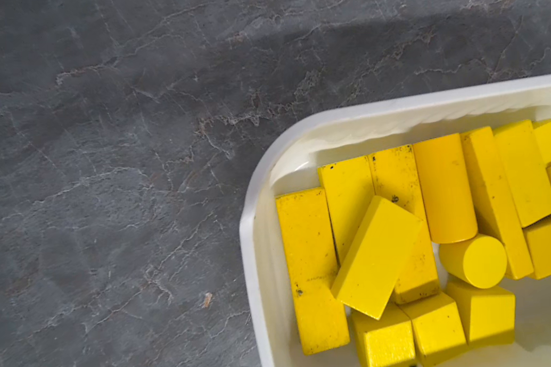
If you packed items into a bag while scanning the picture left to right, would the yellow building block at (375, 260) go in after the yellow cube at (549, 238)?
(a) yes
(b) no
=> (b)
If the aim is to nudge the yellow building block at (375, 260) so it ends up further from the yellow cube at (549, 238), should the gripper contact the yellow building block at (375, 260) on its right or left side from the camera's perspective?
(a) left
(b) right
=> (b)
